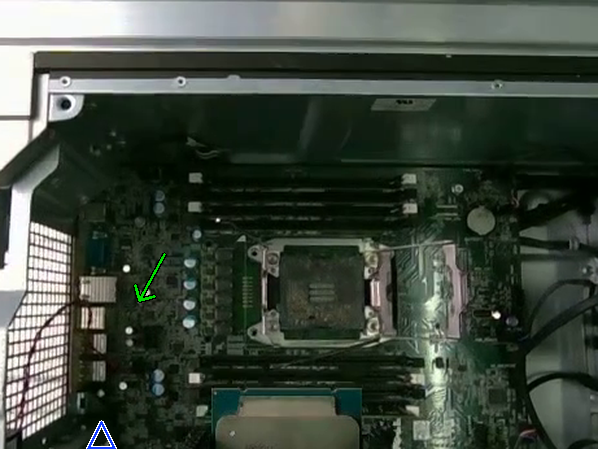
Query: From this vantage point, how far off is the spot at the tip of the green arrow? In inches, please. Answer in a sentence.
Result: The camera is separated from the spot at the tip of the green arrow by 14 in.
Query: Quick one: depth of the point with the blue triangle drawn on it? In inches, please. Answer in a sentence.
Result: The z-distance from the camera to the point with the blue triangle drawn on it is 12 in.
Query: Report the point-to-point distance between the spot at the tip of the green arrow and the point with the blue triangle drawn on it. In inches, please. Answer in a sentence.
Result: In the real scene, the spot at the tip of the green arrow and the point with the blue triangle drawn on it are separated by 4 in, point to point.
